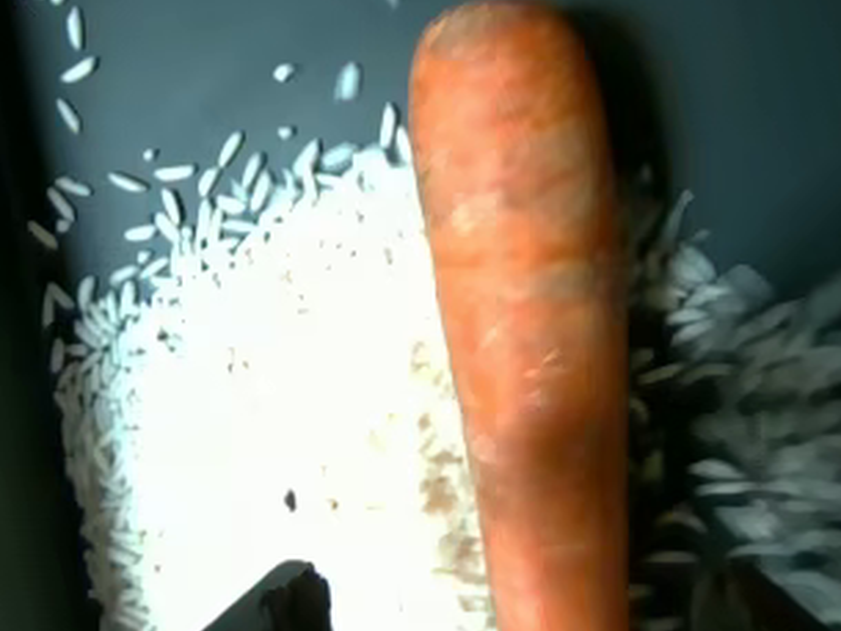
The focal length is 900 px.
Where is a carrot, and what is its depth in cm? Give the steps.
Position in the image: (505, 97)
Endpoints: (461, 408), (624, 384)
Size in the image = sqrt((624 - 461)^2 + (408 - 384)^2) = 165 px
Actual size ≈ 2.4 cm
Distance from the camera = focal length * actual size / size in the image = 900 * 2.4 / 165 = 13.1 cm
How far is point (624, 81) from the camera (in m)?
0.144
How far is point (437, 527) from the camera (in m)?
0.158
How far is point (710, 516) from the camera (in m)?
0.151
